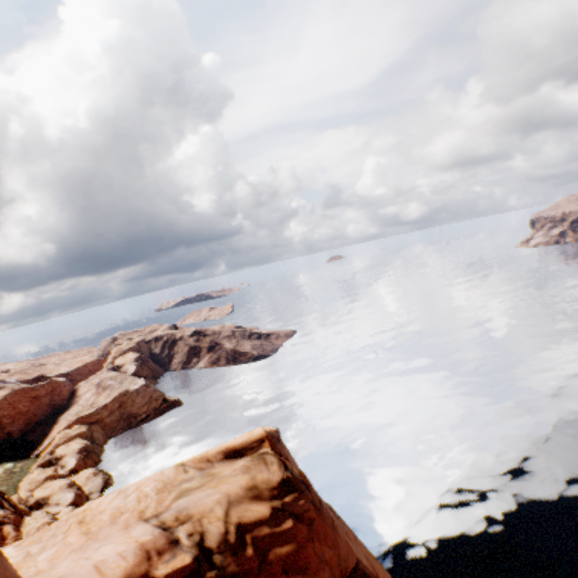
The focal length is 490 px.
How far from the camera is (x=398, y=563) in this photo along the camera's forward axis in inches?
1509

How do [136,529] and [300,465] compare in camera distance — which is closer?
[136,529]

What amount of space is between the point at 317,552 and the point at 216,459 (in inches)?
237

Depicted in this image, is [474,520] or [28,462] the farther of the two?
[28,462]

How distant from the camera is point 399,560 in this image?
38659mm

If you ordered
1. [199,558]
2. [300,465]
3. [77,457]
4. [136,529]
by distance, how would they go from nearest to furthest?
[199,558]
[136,529]
[300,465]
[77,457]

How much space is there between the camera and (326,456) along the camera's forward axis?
197 feet

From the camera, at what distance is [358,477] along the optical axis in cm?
5333

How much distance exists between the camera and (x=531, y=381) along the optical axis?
69847mm

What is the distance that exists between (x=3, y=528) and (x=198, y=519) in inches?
1748

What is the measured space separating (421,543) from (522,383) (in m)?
38.0

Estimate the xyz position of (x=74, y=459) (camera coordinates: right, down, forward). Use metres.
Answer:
(-32.53, 26.27, 70.54)

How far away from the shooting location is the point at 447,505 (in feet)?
147

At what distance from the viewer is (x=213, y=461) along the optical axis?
20561 millimetres

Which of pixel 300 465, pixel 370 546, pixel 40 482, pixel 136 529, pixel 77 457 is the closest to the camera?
pixel 136 529

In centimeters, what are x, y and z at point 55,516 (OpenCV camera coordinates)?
(-2847, 2803, 5595)

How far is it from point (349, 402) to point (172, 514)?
6227 cm

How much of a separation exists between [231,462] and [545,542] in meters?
31.5

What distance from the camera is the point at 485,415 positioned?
62.3 meters

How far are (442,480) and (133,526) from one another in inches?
1611

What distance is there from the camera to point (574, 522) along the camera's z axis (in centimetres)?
3910

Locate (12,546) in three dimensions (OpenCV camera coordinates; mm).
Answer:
(-10572, 9957, 17376)

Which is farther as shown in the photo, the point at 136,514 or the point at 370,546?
the point at 370,546
